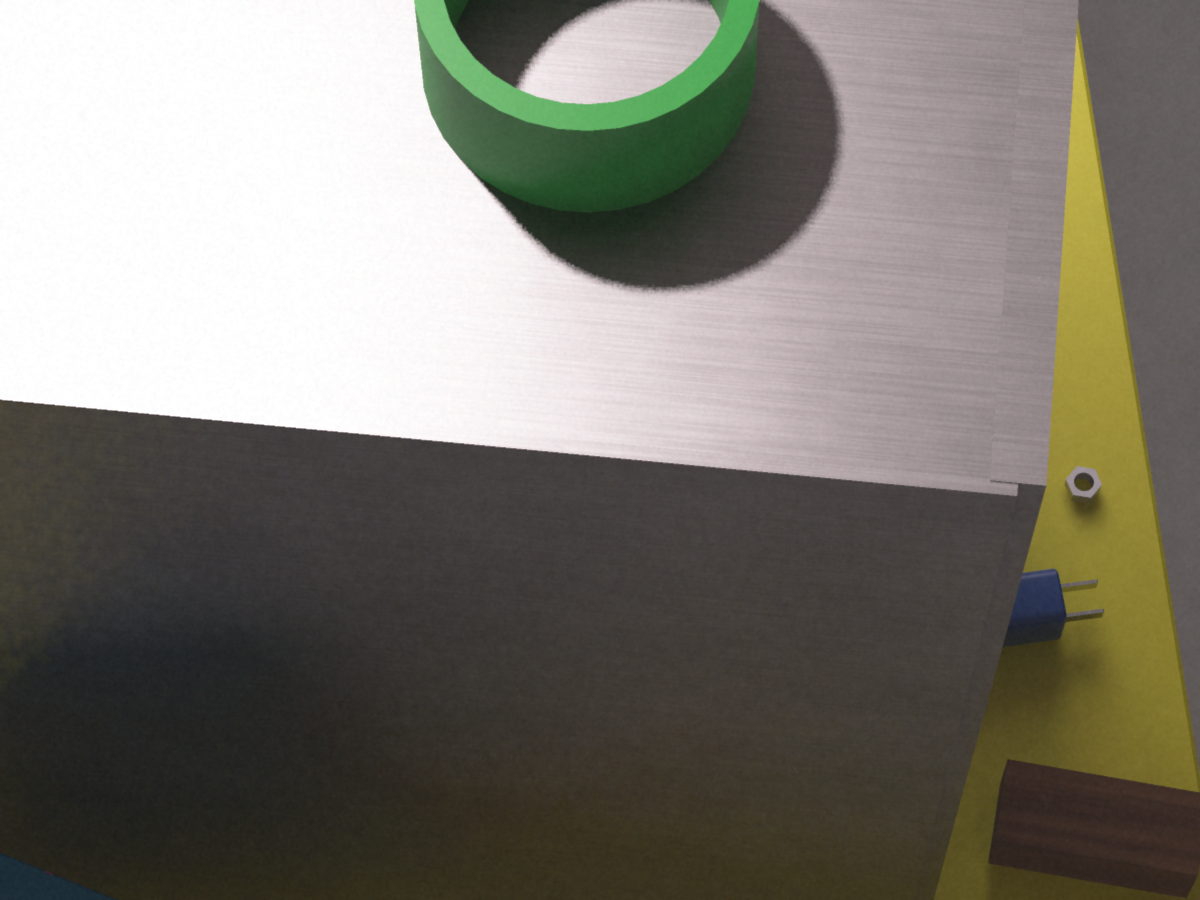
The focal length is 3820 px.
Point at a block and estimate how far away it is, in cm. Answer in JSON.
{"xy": [1097, 829], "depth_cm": 148.6}
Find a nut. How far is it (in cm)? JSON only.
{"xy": [1086, 475], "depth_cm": 157.2}
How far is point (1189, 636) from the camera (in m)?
2.274
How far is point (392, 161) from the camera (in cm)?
103.2
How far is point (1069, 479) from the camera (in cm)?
156.9
